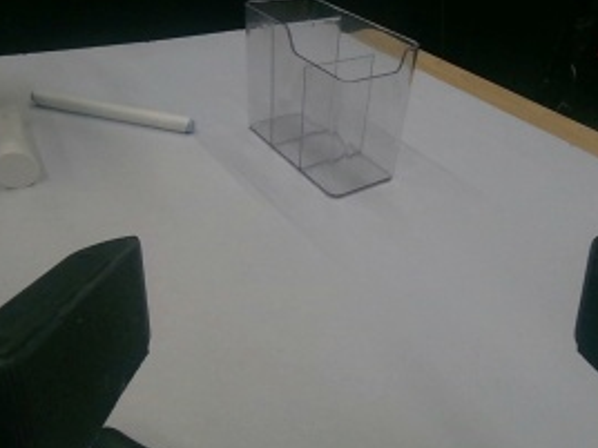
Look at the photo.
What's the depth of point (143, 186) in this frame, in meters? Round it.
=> 0.34
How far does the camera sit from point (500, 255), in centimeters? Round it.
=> 30
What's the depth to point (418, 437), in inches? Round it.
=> 8
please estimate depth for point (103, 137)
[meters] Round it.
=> 0.38
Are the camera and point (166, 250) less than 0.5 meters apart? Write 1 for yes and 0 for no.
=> 1
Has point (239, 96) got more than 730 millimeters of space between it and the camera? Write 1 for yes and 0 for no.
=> 0
